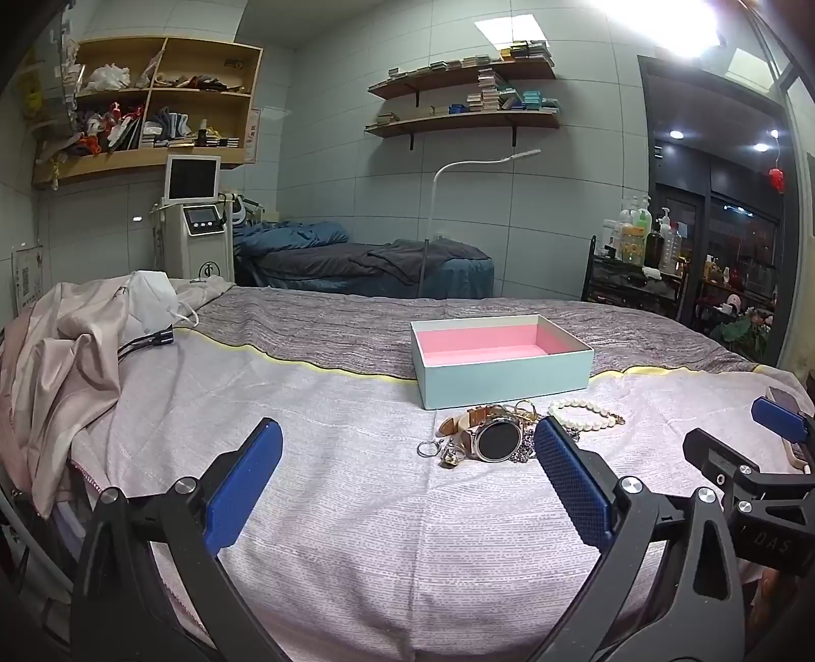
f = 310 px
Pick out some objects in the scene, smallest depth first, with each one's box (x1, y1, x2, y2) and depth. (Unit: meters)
- silver ring: [441, 443, 467, 467], 0.236 m
- pearl bracelet: [548, 398, 625, 431], 0.256 m
- light blue box: [411, 315, 594, 410], 0.304 m
- white face mask: [128, 270, 199, 335], 0.370 m
- white medical machine: [154, 154, 234, 281], 1.239 m
- wooden wall shelf: [366, 111, 560, 138], 1.269 m
- wooden wall shelf: [368, 58, 556, 100], 1.589 m

